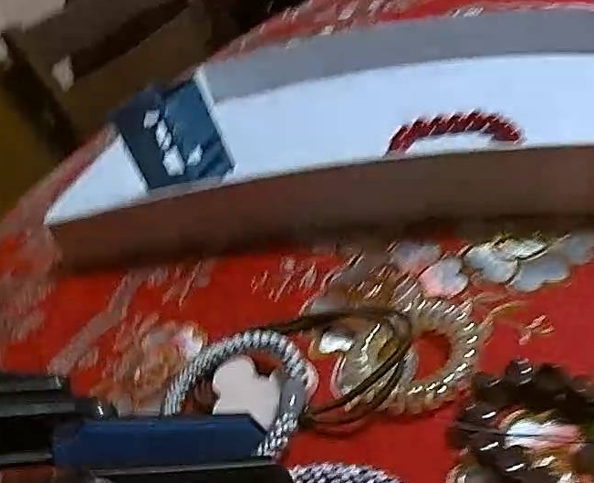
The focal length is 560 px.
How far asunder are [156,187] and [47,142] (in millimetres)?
685

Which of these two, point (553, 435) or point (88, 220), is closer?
point (553, 435)

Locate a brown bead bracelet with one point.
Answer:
(532, 454)

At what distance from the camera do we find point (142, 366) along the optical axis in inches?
8.55

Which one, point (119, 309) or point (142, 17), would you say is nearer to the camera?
point (119, 309)

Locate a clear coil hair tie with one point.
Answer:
[432,344]

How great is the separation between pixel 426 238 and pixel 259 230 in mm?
79

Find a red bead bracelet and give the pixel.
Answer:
(454,130)

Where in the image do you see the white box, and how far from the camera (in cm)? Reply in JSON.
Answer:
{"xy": [441, 198], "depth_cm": 21.5}

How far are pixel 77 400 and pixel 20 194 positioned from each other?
0.843 meters

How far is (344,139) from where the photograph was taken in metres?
0.316

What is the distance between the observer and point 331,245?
0.774 ft

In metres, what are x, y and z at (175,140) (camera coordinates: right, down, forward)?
(-0.067, -0.057, 0.301)

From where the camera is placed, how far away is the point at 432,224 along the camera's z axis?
224 mm

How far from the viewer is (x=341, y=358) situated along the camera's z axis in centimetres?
18.0

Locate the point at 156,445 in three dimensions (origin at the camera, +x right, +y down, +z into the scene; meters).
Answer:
(-0.040, 0.051, 0.141)

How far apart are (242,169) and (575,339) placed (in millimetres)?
223

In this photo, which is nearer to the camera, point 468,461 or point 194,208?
point 468,461

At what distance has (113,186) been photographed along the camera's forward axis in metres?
0.359

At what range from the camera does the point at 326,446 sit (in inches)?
6.06

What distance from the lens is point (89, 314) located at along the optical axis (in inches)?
10.56

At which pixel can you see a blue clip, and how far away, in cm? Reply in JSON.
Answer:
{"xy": [176, 139], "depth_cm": 30.1}
